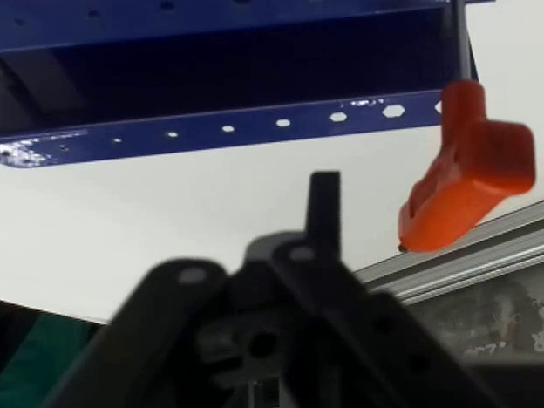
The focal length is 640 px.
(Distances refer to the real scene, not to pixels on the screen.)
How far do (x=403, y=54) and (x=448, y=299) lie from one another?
0.427m

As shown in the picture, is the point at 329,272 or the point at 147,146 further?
the point at 147,146

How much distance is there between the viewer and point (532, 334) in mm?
525

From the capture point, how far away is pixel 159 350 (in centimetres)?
9.6

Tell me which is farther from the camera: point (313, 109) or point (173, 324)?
point (313, 109)

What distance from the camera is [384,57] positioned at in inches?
8.13

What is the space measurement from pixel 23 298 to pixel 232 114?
484 millimetres

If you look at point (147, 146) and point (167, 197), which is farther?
point (167, 197)

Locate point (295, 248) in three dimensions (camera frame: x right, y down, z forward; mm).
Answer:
(4, 8, 120)

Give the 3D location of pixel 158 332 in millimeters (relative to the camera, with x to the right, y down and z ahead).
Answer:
(-17, 19, 99)

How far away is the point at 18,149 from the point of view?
232 millimetres

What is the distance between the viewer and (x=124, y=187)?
452mm

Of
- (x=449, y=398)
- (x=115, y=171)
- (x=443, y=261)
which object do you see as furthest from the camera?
(x=443, y=261)

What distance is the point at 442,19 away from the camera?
20.6 cm

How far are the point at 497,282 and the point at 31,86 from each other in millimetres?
444

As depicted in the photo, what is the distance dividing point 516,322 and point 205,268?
488 mm

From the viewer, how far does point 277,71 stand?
0.700 feet

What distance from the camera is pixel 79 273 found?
22.89 inches

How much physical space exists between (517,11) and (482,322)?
13.33 inches

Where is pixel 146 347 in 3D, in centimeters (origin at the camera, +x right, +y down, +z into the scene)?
(-1.8, 2.1, 9.7)

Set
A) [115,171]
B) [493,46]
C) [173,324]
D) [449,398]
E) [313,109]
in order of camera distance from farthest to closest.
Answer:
[115,171] → [493,46] → [313,109] → [173,324] → [449,398]

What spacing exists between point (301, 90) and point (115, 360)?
13.2cm

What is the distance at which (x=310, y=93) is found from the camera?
0.207 metres
